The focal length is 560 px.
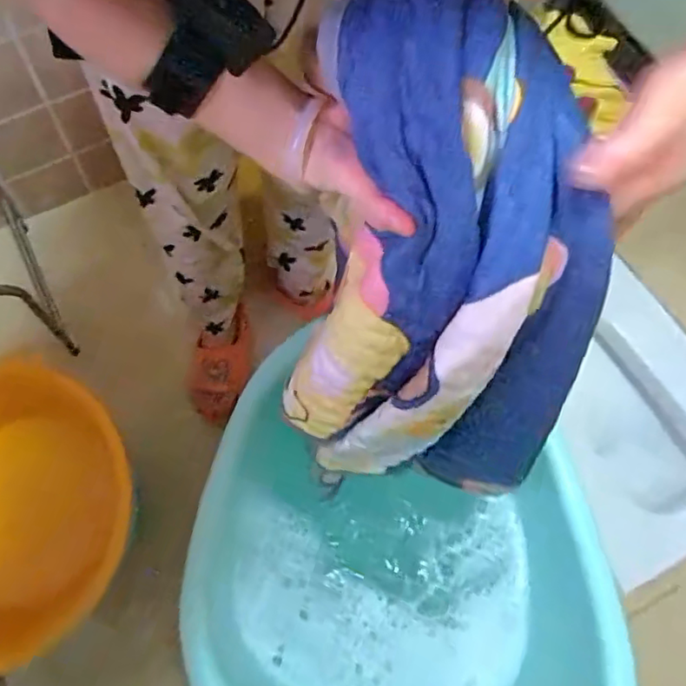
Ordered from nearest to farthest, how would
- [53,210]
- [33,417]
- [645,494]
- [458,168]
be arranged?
[458,168], [33,417], [53,210], [645,494]

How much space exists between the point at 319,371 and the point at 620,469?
0.990 m

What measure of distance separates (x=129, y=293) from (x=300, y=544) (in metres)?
0.647

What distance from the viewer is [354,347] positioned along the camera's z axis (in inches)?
14.50

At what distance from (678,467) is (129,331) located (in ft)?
3.612

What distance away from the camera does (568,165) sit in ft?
0.934

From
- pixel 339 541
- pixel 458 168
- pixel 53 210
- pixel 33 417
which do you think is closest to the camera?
pixel 458 168

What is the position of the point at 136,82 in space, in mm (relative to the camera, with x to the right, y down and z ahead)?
(-131, -167, 323)

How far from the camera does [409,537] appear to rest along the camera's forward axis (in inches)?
31.95

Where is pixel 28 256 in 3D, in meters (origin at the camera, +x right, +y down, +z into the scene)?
(-0.631, -0.172, 1.018)

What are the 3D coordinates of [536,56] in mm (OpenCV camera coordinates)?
(91, -139, 275)

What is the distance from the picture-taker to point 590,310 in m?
0.353

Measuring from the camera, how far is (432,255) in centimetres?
30.6

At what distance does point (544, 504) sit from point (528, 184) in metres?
0.646

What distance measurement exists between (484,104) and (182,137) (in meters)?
0.417

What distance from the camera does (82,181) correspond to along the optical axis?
1089 mm

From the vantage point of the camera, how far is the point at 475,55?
26.6cm

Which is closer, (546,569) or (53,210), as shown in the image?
(546,569)

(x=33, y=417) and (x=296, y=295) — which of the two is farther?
(x=296, y=295)

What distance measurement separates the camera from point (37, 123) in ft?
3.067

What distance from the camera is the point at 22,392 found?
0.875m

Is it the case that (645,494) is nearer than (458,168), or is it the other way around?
(458,168)

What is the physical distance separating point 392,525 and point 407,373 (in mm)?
468
